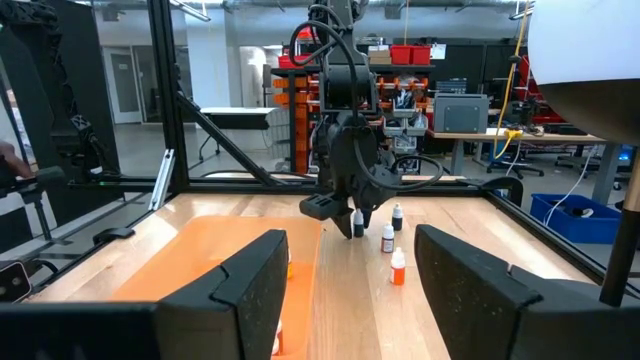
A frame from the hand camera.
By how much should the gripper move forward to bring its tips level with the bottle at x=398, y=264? 10.3 inches
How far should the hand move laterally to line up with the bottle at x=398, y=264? right by 3.5 inches
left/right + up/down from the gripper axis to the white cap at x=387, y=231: right by 3.6 inches; down by 7.7 inches
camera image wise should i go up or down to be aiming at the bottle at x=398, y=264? down
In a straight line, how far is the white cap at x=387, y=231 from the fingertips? 16.3 inches
